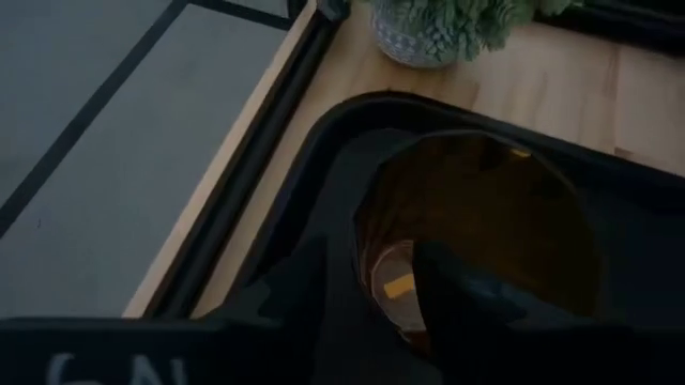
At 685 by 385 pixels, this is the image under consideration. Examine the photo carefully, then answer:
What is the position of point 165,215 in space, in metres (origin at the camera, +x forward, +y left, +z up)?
(0.870, 0.454, -0.049)

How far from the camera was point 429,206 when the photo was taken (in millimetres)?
160

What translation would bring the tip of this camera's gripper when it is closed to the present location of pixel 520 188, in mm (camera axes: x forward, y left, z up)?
(22, -57, 22)

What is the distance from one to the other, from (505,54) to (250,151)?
205mm

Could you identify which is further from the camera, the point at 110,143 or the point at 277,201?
the point at 110,143

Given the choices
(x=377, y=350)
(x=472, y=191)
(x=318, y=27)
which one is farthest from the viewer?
(x=318, y=27)

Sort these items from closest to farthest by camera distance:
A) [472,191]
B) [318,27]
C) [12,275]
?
[472,191] → [318,27] → [12,275]

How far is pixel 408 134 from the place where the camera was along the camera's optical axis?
0.234 meters

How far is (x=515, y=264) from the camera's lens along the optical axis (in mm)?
144

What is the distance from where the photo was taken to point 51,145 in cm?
93.9

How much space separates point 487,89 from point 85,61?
125.6 centimetres

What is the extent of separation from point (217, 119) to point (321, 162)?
33.64 inches

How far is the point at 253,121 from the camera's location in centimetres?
22.2

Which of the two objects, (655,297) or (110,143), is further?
(110,143)

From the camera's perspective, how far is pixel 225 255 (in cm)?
20.0

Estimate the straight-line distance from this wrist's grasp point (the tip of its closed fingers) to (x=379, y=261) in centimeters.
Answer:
7.5

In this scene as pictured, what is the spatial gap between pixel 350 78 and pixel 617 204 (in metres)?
0.190

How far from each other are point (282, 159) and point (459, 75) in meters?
0.145

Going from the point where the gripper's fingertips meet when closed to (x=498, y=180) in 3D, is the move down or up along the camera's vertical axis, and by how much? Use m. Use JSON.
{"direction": "up", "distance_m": 0.025}

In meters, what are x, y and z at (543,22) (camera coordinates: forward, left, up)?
(0.277, -0.160, 0.140)

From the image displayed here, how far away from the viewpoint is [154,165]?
3.020ft

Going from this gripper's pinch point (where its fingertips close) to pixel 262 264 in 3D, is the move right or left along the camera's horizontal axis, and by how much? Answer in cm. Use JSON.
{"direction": "left", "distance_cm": 5.5}

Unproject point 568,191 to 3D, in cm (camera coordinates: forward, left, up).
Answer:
(11.7, -7.6, 0.1)

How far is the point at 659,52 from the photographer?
271 mm

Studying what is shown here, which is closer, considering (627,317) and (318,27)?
(627,317)

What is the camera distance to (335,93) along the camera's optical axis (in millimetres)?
244

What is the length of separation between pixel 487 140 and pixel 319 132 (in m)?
0.110
